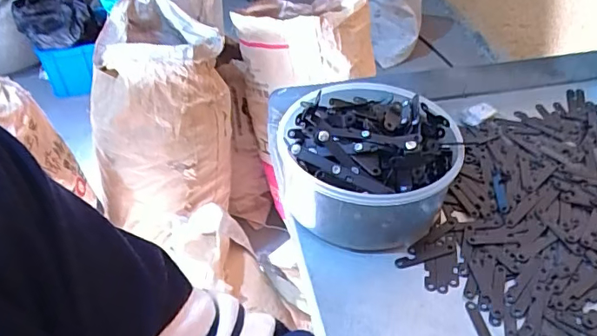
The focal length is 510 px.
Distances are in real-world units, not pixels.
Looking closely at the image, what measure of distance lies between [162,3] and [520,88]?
1009 mm

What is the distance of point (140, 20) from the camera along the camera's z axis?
4.430ft

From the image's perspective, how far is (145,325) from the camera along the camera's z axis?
9.60 inches

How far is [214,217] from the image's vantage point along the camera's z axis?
3.738 ft

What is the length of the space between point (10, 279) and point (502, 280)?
1.102ft

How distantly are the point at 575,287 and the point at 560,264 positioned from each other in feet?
0.073

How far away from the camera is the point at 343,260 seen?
1.349 feet

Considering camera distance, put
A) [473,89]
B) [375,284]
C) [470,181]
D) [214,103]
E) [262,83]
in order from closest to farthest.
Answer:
[375,284], [470,181], [473,89], [214,103], [262,83]

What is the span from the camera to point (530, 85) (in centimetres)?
59.2

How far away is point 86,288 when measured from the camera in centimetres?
22.5

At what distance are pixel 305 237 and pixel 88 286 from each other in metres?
0.223

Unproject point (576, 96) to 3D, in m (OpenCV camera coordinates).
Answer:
(0.316, -0.081, 0.582)

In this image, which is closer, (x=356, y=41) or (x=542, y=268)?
(x=542, y=268)

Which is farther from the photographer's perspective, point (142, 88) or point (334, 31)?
point (334, 31)

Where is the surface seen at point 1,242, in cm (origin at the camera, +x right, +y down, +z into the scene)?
(-11.4, 2.9, 19.4)

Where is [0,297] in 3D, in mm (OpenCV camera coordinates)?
(-112, 49, 190)

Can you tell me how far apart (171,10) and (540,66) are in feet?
3.254

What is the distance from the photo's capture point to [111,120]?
3.527 feet

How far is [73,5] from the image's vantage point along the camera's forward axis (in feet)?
6.512

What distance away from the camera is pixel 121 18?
4.112 feet

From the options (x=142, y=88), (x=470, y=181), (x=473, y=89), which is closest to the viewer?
(x=470, y=181)

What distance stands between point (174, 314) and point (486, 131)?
0.392m

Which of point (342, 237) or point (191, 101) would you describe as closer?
point (342, 237)
